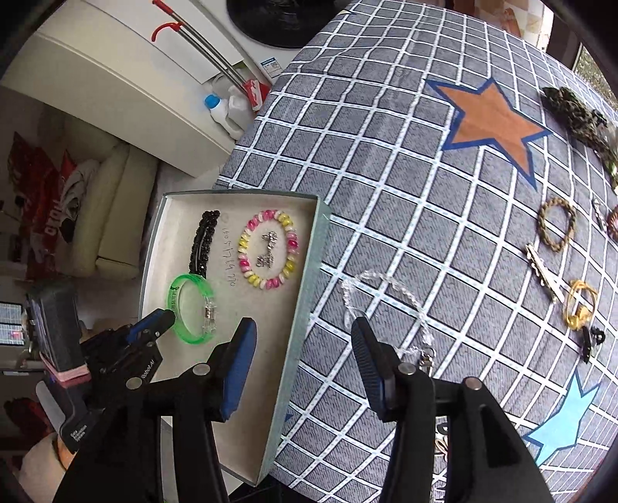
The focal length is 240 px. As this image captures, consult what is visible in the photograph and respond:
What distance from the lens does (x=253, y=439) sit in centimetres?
20.8

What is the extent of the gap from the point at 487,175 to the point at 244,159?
26.4 centimetres

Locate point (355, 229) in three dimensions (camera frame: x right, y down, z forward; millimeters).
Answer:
(46, -30, 200)

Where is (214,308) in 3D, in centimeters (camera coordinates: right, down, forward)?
(-9.1, 4.6, 23.2)

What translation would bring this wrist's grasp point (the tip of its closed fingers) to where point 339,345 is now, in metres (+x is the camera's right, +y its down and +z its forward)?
(0.030, 0.033, 0.064)

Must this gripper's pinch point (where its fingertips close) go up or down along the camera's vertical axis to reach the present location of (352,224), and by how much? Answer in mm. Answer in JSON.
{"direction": "up", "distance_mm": 71}

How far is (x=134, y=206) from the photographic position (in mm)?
965

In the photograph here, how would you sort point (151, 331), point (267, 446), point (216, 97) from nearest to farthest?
point (267, 446) → point (151, 331) → point (216, 97)

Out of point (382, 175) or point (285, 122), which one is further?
point (285, 122)

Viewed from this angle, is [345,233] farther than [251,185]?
No

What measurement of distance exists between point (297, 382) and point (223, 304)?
0.110 metres

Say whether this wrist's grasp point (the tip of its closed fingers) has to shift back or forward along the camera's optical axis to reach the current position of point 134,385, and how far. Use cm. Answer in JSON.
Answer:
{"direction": "back", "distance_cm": 6.5}

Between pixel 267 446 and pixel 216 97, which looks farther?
pixel 216 97

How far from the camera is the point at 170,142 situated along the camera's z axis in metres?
0.798

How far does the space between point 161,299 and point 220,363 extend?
0.842 feet

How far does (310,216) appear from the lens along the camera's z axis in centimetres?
21.1

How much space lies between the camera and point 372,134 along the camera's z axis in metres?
0.203

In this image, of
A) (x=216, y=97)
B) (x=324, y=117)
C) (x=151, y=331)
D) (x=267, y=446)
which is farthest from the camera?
(x=216, y=97)

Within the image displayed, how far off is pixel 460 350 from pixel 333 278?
12.8cm

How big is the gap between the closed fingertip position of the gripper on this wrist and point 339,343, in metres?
0.078

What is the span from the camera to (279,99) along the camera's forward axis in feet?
0.804

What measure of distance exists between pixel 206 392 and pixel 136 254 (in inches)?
49.13

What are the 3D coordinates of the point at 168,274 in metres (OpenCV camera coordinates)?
(-0.178, 0.014, 0.282)

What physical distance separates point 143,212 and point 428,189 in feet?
4.312

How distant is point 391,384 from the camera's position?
71 mm

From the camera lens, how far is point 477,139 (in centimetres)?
16.1

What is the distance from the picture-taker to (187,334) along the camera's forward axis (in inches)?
9.76
